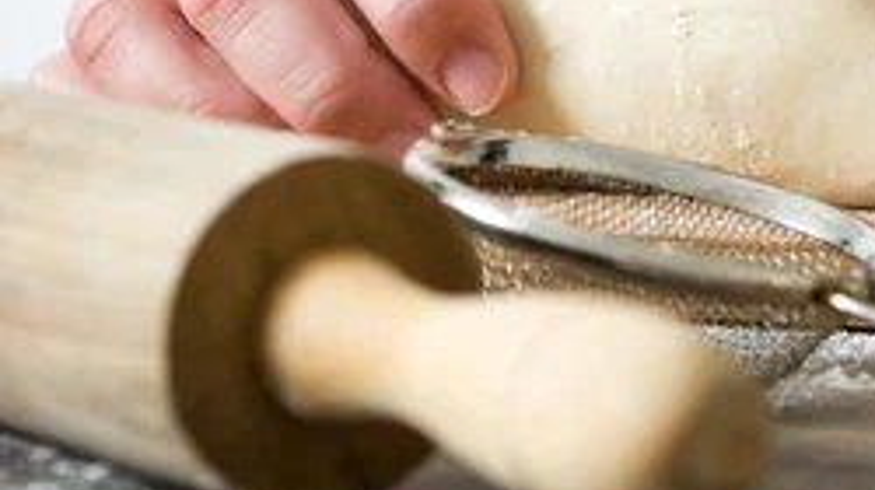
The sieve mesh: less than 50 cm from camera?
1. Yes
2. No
2
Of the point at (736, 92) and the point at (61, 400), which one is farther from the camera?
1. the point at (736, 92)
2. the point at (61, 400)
1
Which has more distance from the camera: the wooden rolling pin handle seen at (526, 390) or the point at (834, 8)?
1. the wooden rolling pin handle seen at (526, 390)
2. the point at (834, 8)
2
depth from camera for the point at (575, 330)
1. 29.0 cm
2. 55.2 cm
2
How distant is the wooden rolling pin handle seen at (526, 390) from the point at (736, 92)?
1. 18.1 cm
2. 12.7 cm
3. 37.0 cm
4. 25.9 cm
4
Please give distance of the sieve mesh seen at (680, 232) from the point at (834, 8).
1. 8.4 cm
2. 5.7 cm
1
